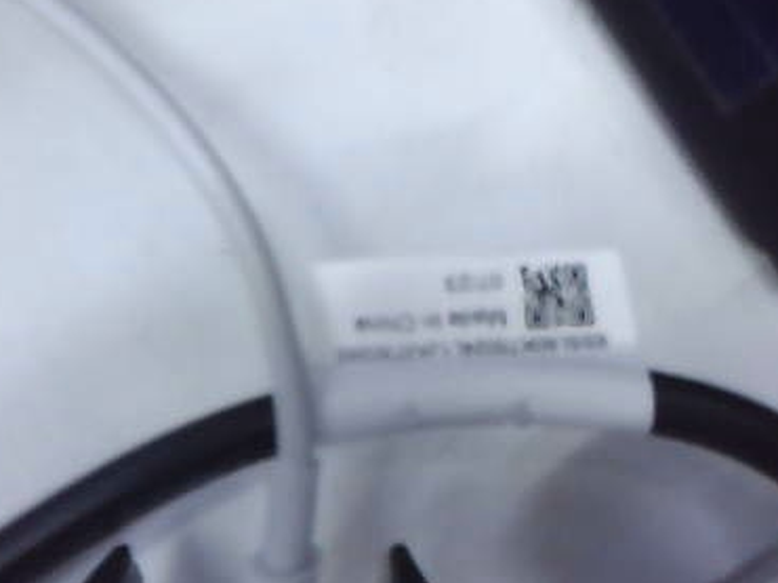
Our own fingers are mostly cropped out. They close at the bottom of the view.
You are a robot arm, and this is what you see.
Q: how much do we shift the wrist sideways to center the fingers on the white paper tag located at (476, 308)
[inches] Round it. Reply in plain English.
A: In the left-right direction, the white paper tag located at (476, 308) is displaced from the claw by 1 inch to the right.
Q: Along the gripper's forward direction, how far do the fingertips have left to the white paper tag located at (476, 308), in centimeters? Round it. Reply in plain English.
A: Looking down the gripper's axis, the fingertips are behind the white paper tag located at (476, 308) by 2 centimeters.
